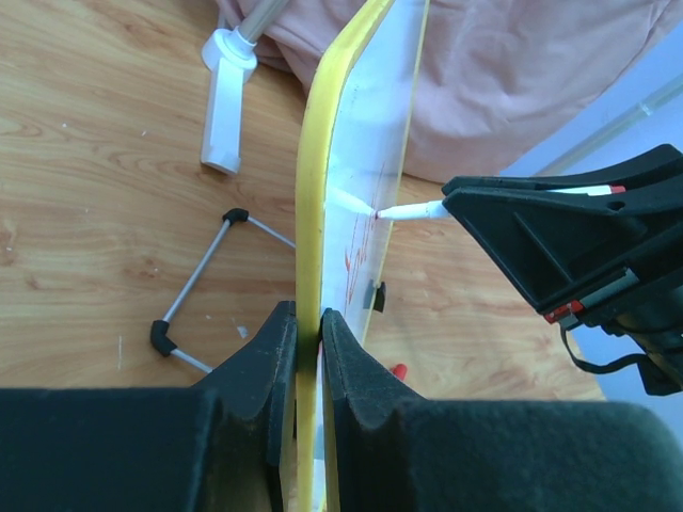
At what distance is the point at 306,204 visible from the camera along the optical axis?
10.0 cm

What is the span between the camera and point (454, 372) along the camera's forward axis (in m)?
0.502

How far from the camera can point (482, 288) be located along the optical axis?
2.129ft

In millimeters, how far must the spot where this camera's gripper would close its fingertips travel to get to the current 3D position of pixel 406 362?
329

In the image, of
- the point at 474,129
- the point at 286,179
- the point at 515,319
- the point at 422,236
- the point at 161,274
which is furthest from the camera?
the point at 515,319

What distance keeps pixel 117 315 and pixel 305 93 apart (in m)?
0.416

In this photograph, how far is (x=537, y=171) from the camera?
786 mm

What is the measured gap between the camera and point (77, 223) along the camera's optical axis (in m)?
0.303

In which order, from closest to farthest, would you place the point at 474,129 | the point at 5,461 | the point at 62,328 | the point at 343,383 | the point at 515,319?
the point at 5,461 → the point at 343,383 → the point at 62,328 → the point at 474,129 → the point at 515,319

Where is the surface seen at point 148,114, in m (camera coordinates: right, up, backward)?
(-0.172, 0.126, -0.400)

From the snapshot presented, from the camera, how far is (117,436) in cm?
3.2

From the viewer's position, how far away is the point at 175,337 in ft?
1.013

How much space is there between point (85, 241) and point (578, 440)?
32.8 centimetres

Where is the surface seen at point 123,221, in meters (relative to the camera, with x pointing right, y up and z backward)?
(-0.161, 0.026, -0.328)

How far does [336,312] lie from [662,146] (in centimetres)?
22.4

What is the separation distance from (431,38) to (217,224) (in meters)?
0.300

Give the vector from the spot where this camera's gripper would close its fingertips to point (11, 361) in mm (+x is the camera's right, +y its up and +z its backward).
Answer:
(-169, -37, -88)

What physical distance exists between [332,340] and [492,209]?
0.545 feet

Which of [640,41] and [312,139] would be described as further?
[640,41]

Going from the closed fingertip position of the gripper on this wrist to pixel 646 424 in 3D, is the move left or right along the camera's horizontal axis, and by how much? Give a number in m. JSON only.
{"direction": "right", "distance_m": 0.034}

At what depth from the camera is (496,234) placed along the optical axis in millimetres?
254

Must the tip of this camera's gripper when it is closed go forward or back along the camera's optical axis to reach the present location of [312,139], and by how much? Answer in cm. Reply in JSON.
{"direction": "back", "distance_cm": 5.4}

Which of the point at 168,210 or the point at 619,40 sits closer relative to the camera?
the point at 168,210

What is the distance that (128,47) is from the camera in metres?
0.429

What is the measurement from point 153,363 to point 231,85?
31.0 cm

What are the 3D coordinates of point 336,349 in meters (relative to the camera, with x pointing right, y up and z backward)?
(-0.001, -0.021, -0.104)

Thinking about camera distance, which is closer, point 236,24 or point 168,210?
point 168,210
